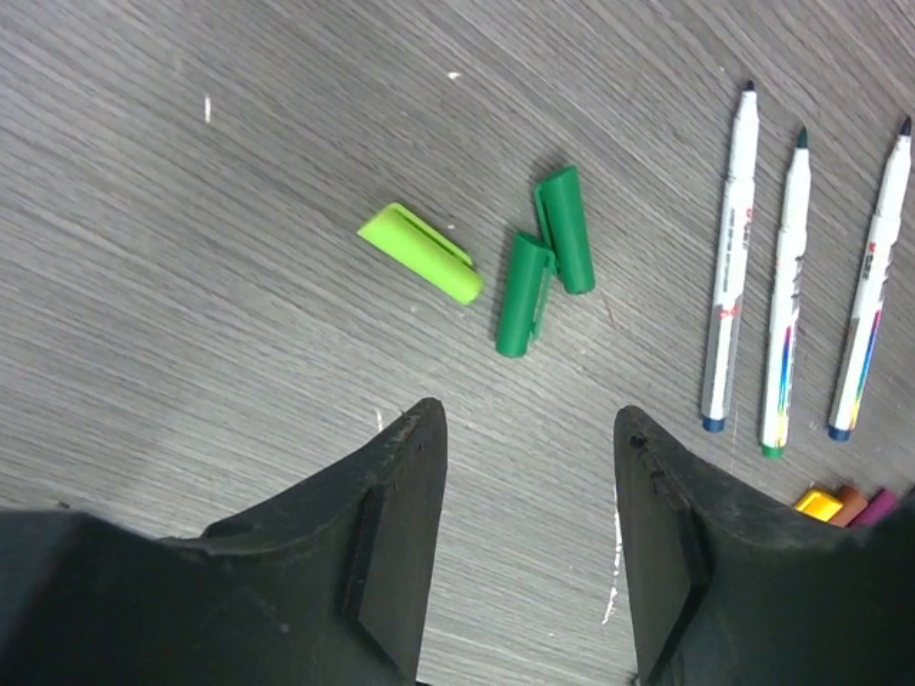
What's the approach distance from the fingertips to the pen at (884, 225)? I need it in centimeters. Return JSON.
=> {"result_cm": 10.6}
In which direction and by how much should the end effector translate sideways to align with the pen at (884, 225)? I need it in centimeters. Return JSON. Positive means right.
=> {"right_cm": 13.7}
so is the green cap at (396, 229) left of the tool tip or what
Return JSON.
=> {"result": true}
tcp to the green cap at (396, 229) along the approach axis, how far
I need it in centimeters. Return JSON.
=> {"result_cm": 6.4}
